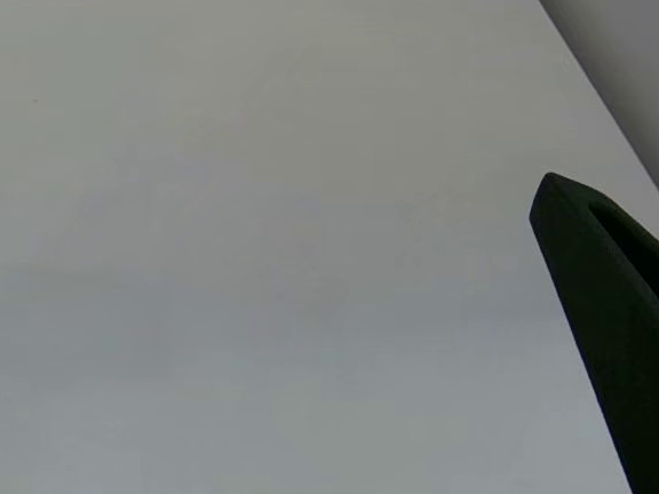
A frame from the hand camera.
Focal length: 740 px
- Where along the depth axis is pixel 139,375, counting from the camera? Report lengths in centimetres. Leave out the unit.
= 34.3
- How far from the camera would you say pixel 288,222 is? Report lengths in centimetres. Leave out the unit.
= 43.5
- which is deeper pixel 311,301 or pixel 272,85
= pixel 272,85
- Kindly provide the distance between pixel 272,85 and pixel 490,45. Report lengths in centimetres. Leave out the unit.
= 18.5
